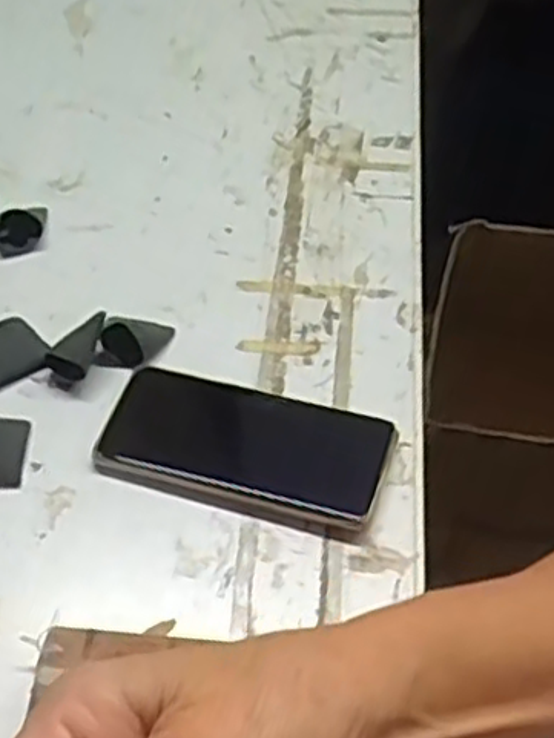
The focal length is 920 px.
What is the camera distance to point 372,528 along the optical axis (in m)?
0.500

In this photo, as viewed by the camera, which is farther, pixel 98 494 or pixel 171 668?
pixel 98 494

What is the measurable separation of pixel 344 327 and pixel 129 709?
40.5cm

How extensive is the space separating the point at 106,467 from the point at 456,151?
2.690 feet

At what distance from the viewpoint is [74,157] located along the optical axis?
28.13 inches

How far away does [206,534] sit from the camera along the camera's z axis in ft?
1.624

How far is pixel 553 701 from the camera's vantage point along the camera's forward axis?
27.6 centimetres

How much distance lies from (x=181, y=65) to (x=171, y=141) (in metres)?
0.113

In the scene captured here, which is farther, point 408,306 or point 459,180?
point 459,180

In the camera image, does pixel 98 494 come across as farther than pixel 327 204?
No

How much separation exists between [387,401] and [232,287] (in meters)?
0.140

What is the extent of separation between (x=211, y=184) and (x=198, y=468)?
0.265 meters

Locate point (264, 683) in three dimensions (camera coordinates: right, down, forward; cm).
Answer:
(-0.3, 7.8, 22.2)

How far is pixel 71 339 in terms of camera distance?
1.884ft

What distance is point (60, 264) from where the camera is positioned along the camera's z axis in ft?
2.102

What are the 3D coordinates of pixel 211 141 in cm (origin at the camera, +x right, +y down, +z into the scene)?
(-5.3, -17.5, 73.3)

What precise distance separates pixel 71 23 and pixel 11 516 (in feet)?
1.733

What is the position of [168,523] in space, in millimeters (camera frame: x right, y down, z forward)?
(-60, 86, 502)

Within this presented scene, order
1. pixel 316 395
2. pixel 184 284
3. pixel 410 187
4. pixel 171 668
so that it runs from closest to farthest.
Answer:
1. pixel 171 668
2. pixel 316 395
3. pixel 184 284
4. pixel 410 187

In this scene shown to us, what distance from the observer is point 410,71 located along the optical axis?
79.4cm

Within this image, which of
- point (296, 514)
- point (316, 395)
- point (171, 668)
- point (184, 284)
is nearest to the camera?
point (171, 668)

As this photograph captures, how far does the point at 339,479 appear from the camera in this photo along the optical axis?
50.3 cm

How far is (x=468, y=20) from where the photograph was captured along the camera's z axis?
3.385 ft
